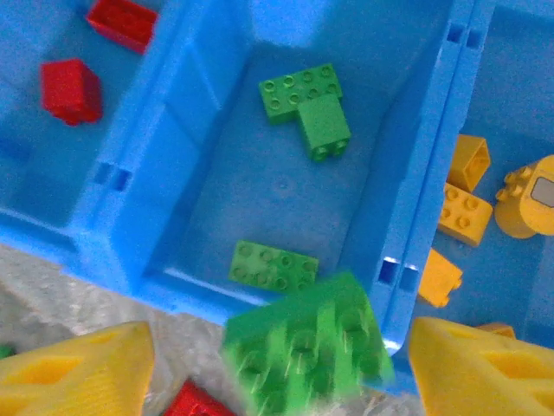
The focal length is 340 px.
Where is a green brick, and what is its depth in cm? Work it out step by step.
Pixel: (260, 266)
Edges: (233, 259), (314, 279)
Size in pixels = sqrt((314 - 233)**2 + (279 - 259)**2) = 83 px
Physical size ~ 6.2 cm
Distance from the camera = focal length * physical size / size in pixels = 340 * 6.2 / 83 = 25.4 cm
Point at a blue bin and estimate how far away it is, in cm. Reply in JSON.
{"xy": [503, 86], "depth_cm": 23.1}
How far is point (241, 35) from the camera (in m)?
0.26
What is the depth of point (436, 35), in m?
0.20
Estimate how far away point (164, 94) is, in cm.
18.1
